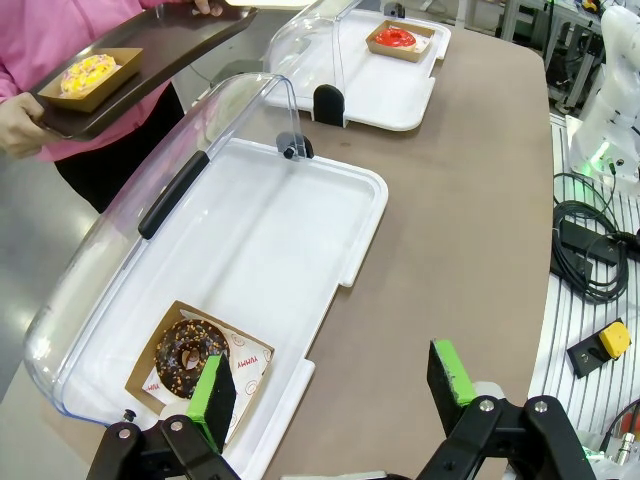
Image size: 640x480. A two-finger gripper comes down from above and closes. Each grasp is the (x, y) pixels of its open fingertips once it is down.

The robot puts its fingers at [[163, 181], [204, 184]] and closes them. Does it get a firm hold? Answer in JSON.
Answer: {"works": true}

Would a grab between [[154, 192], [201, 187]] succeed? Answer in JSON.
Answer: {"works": true}

